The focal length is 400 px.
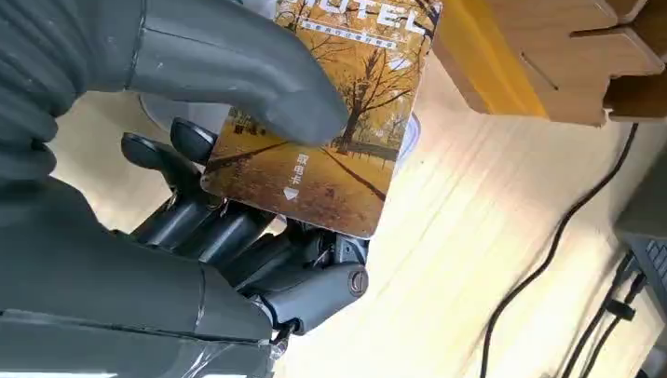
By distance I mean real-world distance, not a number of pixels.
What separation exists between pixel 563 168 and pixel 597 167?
2.24 inches

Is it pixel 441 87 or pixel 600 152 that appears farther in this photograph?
pixel 600 152

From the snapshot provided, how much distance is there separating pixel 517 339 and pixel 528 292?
0.161ft

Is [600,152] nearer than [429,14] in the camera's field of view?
No

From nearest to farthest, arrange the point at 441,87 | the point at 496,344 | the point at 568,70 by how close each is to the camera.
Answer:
the point at 568,70 → the point at 441,87 → the point at 496,344

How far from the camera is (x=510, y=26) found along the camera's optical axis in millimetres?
204

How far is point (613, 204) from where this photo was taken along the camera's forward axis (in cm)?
42.2

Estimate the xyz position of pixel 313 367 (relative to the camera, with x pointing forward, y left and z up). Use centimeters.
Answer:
(27.7, 1.4, -12.2)

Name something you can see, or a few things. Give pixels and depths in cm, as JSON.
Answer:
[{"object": "card", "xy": [372, 110], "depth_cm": 12.6}]

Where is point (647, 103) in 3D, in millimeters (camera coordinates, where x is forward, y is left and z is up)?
(198, -156, 42)

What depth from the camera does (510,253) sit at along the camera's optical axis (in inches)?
13.99

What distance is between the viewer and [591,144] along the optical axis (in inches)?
14.87

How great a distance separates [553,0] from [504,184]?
18.2 cm

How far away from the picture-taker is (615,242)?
17.44 inches

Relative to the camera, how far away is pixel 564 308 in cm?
42.1

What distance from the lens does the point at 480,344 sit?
1.190ft

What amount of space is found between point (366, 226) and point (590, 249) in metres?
0.394

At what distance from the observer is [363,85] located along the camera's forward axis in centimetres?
12.7
